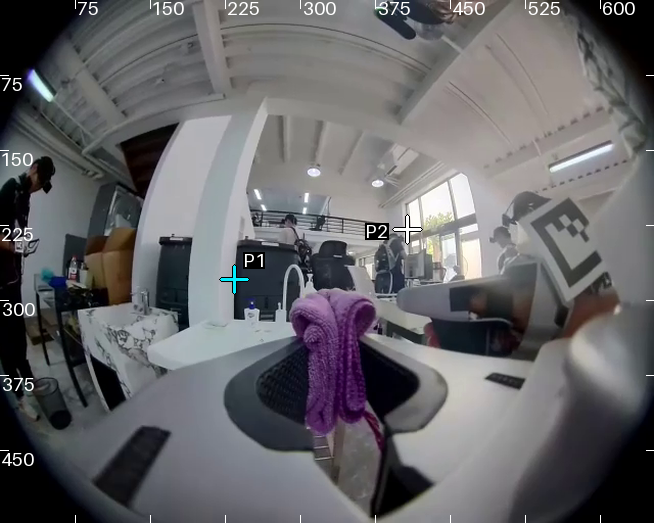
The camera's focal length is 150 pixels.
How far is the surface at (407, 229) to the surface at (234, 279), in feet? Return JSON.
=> {"answer_ft": 21.6}
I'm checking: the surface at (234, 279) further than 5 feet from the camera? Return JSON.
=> {"answer": false}
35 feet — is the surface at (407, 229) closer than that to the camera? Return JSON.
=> {"answer": true}
